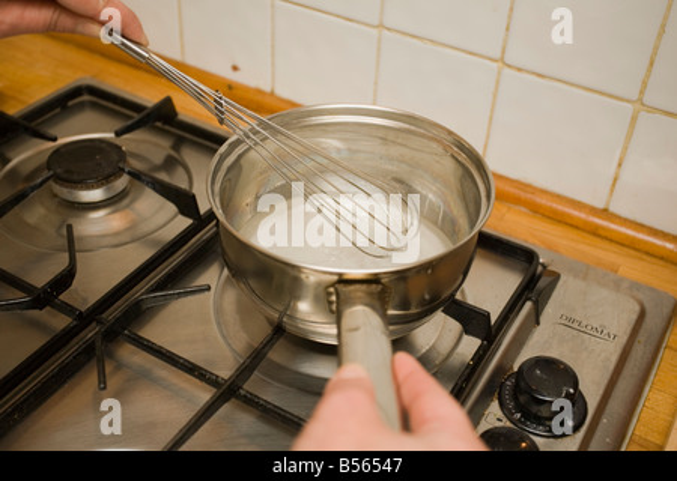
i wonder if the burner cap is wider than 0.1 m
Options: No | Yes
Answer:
No
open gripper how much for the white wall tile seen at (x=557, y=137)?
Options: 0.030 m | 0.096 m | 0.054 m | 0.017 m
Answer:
0.096 m
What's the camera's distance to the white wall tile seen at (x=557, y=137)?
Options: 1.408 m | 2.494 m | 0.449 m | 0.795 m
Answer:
0.795 m
